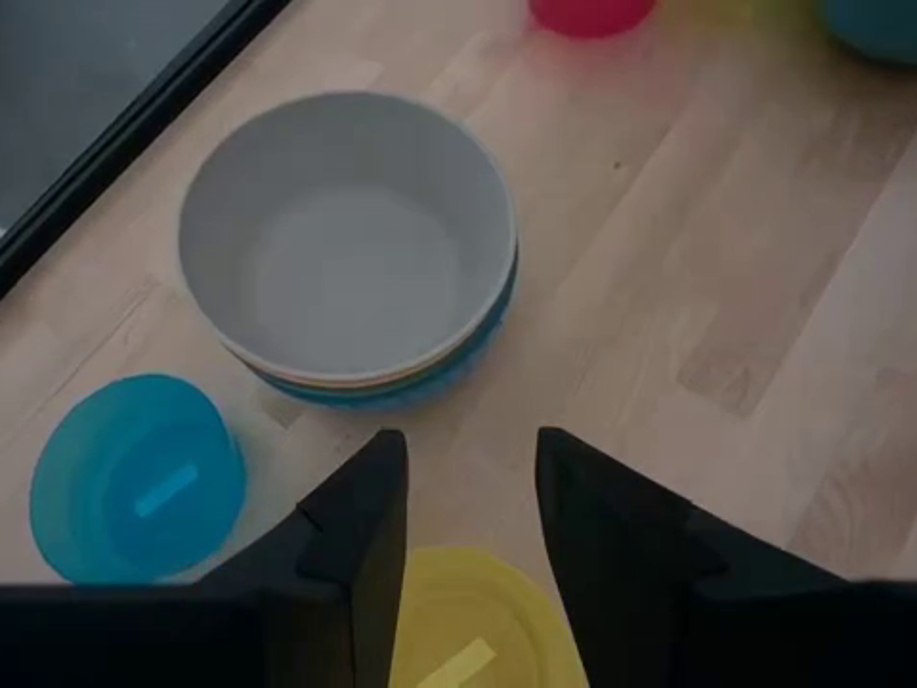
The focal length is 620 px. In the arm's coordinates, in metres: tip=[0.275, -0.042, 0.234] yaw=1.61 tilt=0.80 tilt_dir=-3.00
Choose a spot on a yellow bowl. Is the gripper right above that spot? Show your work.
Yellow bowl: pixel (461, 616)
Going straight down, the gripper lands at: (491, 581)
Error right in the image ~ -0.016 m
Error up in the image ~ -0.016 m
Image right, in the arm's axes = (cos(yaw), sin(yaw)) = (cos(1.61), sin(1.61)) = (-0.039, 0.999)
Image up, in the arm's axes = (-sin(yaw), cos(yaw)) = (-0.999, -0.039)
Move = error right * image right + error up * image up = -0.016 * (-0.039, 0.999) + (-0.016) * (-0.999, -0.039) = (0.017, -0.015) m
Goal = tip + move = (0.275, -0.042) + (0.017, -0.015) = (0.292, -0.057) m
Length of the move = sqrt(0.017**2 + (-0.015)**2) = 0.023 m
Lined up (within 0.02 m)? 0.023 >= 0.02, so no
